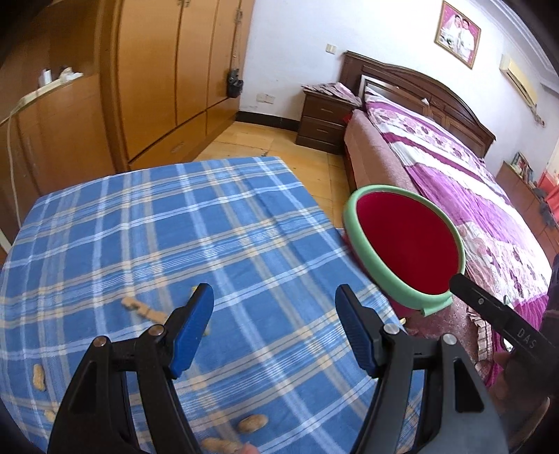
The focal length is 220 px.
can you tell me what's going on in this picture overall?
it's a bedroom with a table or similar surface in front, covered by a checked cloth with a few small tan pieces scattered on it. a round tub sits beside it, and behind that there's a bed with a patterned cover, a nightstand and a wooden wardrobe. black gripper fingers poke in from the bottom of the view.
depth from camera for the blue plaid tablecloth near <157, 227>
Answer in cm. Digits only.
25.5
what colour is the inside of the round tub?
it's a deep red.
